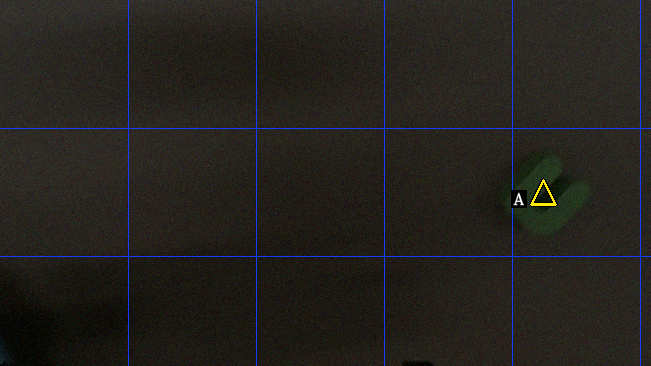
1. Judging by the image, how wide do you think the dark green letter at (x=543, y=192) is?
around 26mm
